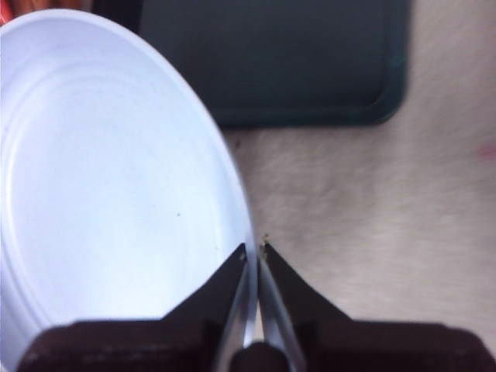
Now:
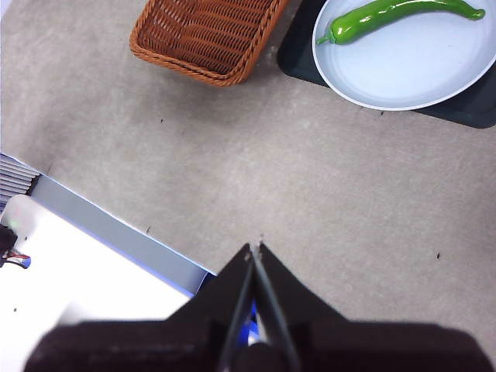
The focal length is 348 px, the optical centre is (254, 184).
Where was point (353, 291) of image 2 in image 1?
out of view
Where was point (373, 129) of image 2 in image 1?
hidden
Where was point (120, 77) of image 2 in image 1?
out of view
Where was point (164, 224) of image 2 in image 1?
out of view
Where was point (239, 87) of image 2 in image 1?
hidden
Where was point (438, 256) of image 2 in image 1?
hidden
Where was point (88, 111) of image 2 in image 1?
out of view
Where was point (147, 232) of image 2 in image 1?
out of view
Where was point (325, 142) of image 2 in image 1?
hidden
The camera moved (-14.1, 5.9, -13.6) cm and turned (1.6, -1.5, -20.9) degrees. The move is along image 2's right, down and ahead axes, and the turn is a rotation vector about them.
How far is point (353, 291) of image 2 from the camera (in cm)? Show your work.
Same point in image 1: out of view, so can't triangulate
Depth ≈ 36.7 cm
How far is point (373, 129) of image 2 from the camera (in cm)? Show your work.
Same point in image 1: hidden, so can't triangulate
Depth ≈ 40.1 cm
